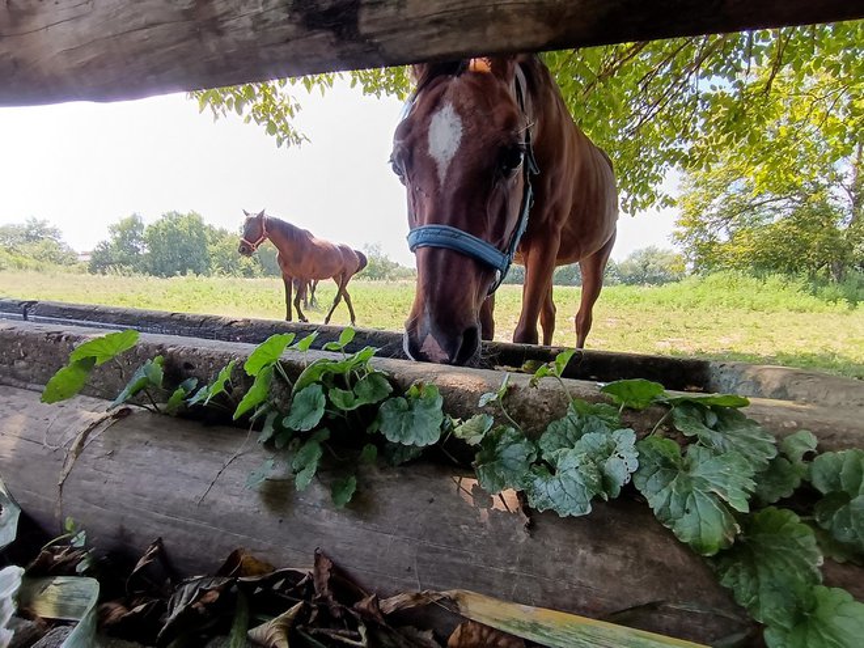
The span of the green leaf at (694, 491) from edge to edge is 0.060 metres.
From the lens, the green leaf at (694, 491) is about 0.231 metres away.
